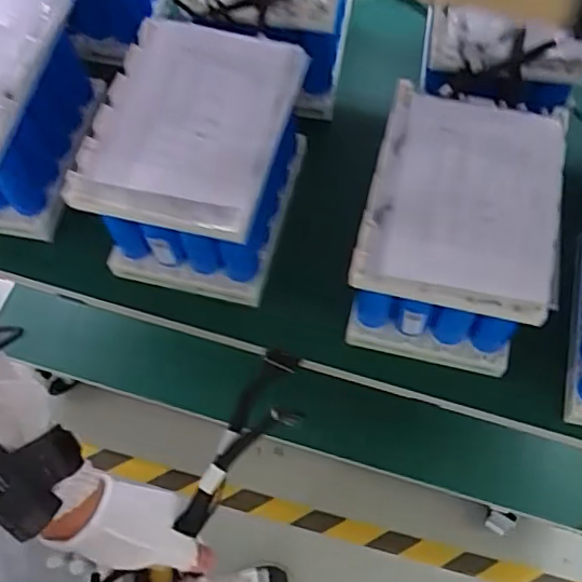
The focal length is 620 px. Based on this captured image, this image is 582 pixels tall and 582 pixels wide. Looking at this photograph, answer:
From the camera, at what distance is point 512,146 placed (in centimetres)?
59.9

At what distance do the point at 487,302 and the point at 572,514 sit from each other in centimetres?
64.9

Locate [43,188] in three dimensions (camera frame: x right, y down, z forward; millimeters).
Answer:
(-290, -118, 768)

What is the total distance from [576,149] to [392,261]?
34.9 cm

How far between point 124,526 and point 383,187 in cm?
37.3

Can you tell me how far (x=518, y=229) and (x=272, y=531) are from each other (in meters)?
0.874

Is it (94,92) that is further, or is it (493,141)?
(94,92)

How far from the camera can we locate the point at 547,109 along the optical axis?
62.3 cm

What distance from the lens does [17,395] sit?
43.6cm

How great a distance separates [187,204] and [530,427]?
0.434m

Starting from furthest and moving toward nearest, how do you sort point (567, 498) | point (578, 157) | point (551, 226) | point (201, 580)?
1. point (567, 498)
2. point (578, 157)
3. point (551, 226)
4. point (201, 580)

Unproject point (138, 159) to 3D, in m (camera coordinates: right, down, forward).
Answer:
(-0.142, -0.123, 0.610)

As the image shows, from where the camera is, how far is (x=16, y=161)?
757mm

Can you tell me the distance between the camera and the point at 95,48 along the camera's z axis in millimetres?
864

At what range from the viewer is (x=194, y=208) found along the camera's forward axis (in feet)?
1.924

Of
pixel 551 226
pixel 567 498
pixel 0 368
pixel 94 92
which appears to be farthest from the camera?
pixel 567 498

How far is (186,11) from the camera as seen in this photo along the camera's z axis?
70.9cm

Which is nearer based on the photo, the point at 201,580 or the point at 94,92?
the point at 201,580

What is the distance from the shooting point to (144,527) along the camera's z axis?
0.452 m

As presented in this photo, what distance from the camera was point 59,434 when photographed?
17.57 inches

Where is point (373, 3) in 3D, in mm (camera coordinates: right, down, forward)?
(123, -410, 911)

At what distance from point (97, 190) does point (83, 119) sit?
0.253 meters

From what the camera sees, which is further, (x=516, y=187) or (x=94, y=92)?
(x=94, y=92)
